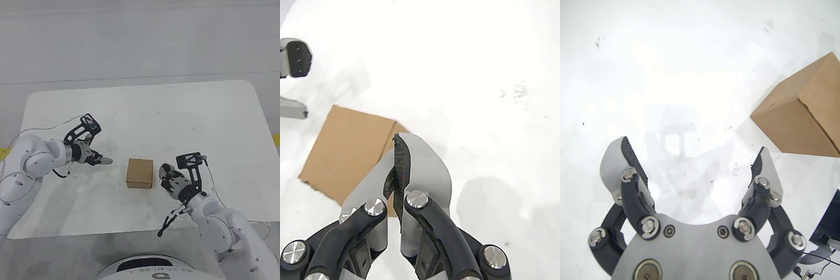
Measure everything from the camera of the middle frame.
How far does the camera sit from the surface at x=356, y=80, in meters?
0.334 m from the camera.

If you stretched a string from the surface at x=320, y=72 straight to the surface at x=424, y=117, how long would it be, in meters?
Around 0.253 m.

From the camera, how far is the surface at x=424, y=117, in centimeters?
Approximately 25.8 cm.

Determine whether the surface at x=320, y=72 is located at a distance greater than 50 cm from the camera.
no

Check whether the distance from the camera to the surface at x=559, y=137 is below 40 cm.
yes

